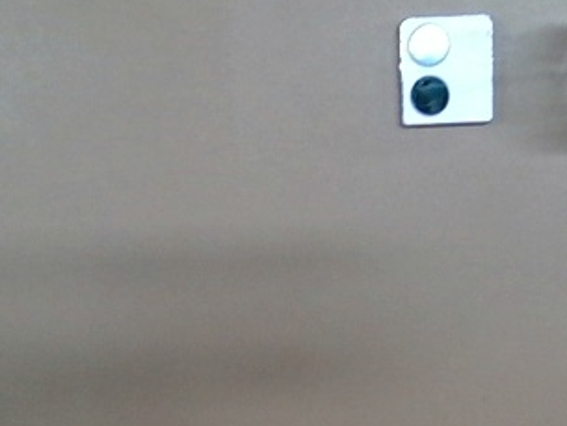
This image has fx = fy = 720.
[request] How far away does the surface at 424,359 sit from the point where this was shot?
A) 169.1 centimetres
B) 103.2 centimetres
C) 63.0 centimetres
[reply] C)
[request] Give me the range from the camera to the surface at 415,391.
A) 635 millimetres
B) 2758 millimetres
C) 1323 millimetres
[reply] A)
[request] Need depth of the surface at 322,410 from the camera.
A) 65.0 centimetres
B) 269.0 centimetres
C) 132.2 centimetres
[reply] A)
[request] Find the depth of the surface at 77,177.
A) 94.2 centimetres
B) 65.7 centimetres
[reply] B)
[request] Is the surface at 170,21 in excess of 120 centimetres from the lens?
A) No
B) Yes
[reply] A)
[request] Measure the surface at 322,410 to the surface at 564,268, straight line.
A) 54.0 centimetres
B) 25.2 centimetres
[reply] B)
